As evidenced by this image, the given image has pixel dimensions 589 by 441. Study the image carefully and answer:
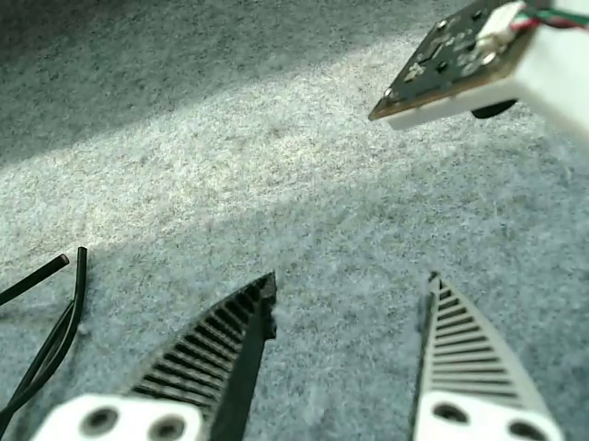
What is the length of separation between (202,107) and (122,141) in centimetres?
5.0

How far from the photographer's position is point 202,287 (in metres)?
0.188

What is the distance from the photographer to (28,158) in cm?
25.1

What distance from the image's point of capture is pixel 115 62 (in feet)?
0.898

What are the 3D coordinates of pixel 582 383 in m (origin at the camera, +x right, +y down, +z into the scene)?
(0.100, 0.056, 0.143)

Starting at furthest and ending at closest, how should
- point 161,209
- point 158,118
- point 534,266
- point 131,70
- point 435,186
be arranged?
point 131,70
point 158,118
point 161,209
point 435,186
point 534,266

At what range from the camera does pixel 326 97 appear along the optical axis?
222 mm

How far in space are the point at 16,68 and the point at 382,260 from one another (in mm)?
292

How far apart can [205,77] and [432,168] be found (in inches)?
5.64

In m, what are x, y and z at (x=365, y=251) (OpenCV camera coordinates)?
(0.031, 0.013, 0.180)

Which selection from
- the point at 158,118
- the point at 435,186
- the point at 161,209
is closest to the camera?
the point at 435,186

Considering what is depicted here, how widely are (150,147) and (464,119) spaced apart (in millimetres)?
165

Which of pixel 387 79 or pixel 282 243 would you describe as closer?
pixel 282 243

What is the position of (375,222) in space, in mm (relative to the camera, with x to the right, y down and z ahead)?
(36, 1, 185)

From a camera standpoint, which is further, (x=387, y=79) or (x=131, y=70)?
(x=131, y=70)

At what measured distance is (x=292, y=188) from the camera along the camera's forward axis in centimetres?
20.1

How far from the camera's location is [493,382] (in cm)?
8.5

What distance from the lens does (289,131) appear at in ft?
0.711

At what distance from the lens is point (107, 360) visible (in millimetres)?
183

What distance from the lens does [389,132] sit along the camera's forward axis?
0.204m

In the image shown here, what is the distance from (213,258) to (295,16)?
0.527ft
